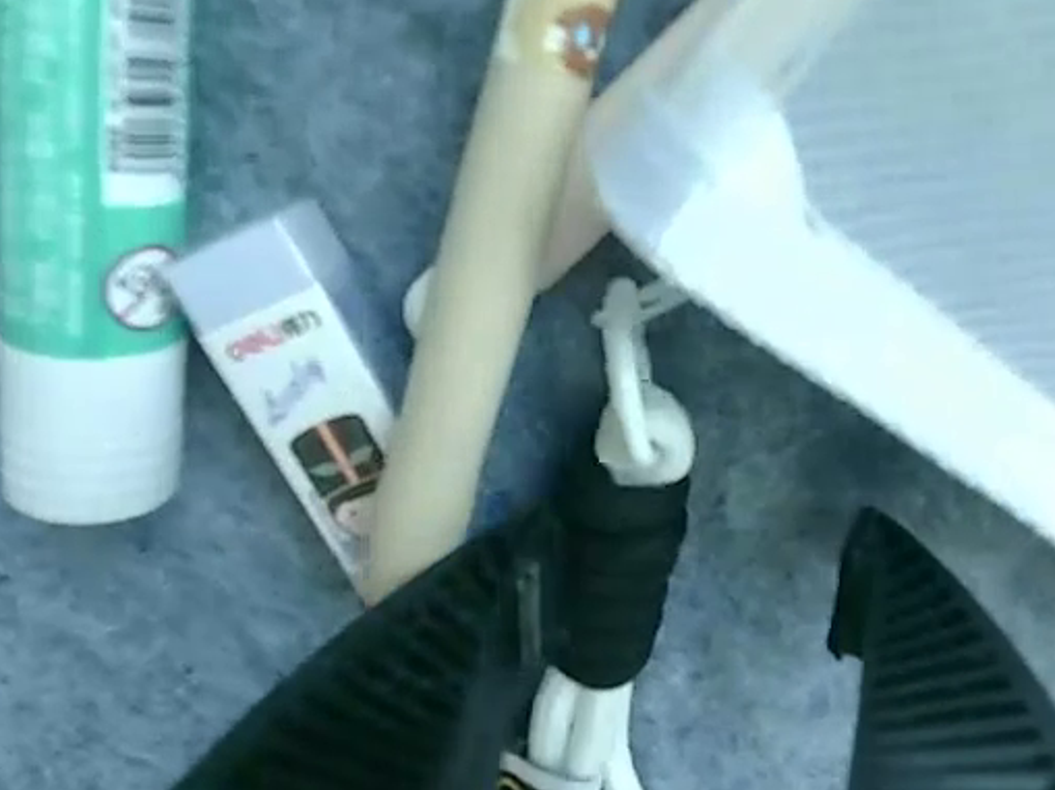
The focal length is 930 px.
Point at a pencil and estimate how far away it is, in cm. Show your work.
Position in the image: (490, 216)
Endpoints: (448, 217), (542, 242)
Apparent span = √((542 - 448)² + (242 - 217)²) = 97 px
Physical span ≈ 1.1 cm
Depth = focal length × physical span / apparent span = 930 × 1.1 / 97 = 10.5 cm
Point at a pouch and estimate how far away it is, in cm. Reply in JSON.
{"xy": [1014, 175], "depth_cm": 11.0}
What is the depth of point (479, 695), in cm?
9.6
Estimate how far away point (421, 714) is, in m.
0.090
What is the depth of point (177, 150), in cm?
10.5
